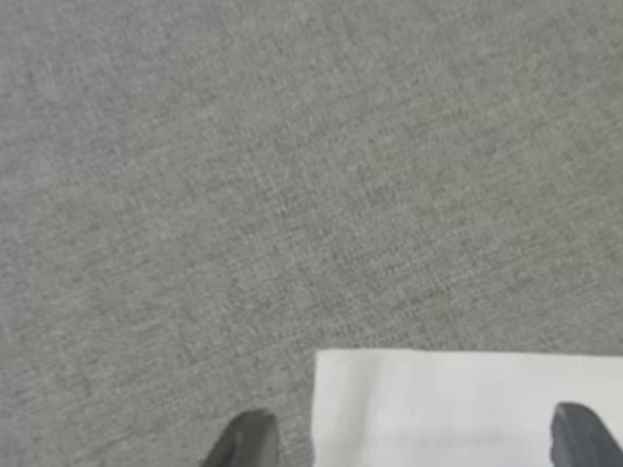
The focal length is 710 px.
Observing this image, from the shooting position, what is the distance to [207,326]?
0.451ft

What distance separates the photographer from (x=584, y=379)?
0.125 m

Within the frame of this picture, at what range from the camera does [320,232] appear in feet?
0.464

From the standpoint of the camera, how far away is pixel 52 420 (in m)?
0.135

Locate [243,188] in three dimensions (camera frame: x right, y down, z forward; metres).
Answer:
(-0.013, -0.008, 0.147)

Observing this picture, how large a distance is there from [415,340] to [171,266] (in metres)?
0.050

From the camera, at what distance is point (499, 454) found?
12.4 cm

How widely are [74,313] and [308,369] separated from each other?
0.047m

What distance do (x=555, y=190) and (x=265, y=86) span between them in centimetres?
6.3

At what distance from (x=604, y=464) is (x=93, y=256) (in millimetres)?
105

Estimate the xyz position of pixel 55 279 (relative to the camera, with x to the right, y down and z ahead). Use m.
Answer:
(-0.049, 0.010, 0.145)

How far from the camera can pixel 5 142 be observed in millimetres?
159

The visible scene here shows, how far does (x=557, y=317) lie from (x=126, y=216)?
0.087 m

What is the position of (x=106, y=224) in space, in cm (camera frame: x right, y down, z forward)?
(-4.0, -0.1, 14.8)

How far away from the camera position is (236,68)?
158 mm

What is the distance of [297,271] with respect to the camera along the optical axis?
139 millimetres

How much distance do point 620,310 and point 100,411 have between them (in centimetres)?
10.0

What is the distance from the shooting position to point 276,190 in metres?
0.146
